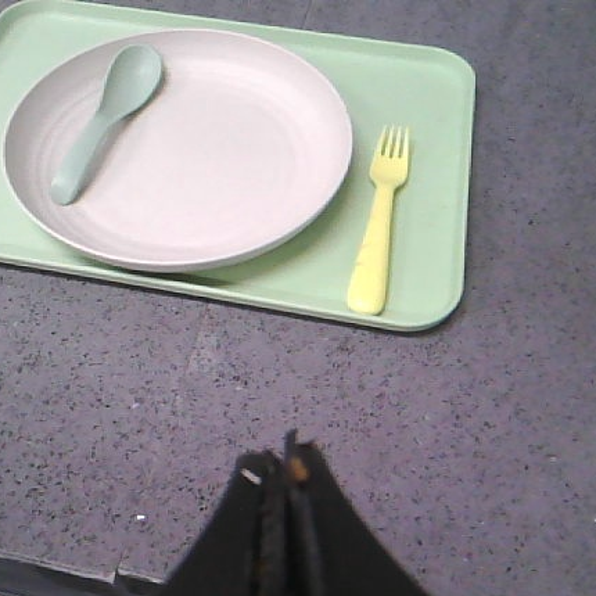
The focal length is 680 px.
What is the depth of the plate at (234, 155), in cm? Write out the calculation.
Real size ≈ 21.9 cm
Opposite edges: (6, 172), (351, 129)
Size in pixels = √((351 − 6)² + (172 − 129)²) = 348 px
Distance = focal length × real size ÷ size in pixels = 680 × 21.9 ÷ 348 = 42.8 cm
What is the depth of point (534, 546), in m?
0.322
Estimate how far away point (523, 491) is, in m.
0.338
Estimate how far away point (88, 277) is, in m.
0.412
